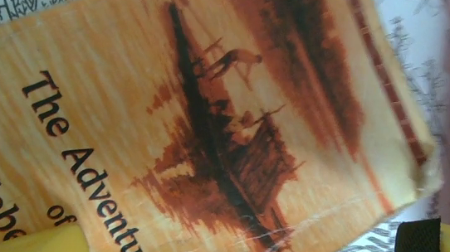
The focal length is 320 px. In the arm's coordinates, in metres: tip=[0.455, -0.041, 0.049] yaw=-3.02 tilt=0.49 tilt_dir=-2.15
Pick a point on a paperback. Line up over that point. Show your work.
Paperback: at (219, 129)
Going straight down, the gripper lands at: (237, 230)
Error right in the picture: about -0.005 m
Error up in the picture: about 0.032 m
Picture right, in the arm's axes = (cos(yaw), sin(yaw)) = (cos(-3.02), sin(-3.02)) = (-0.993, -0.121)
Picture up, in the arm's axes = (-sin(yaw), cos(yaw)) = (0.121, -0.993)
Move = error right * picture right + error up * picture up = -0.005 * (-0.993, -0.121) + 0.032 * (0.121, -0.993) = (0.009, -0.031) m
Target = tip + move = (0.455, -0.041) + (0.009, -0.031) = (0.464, -0.072) m
Length of the move = sqrt(0.009^2 + (-0.031)^2) = 0.032 m
Already lined up (within 0.02 m)? 0.032 >= 0.02, so no
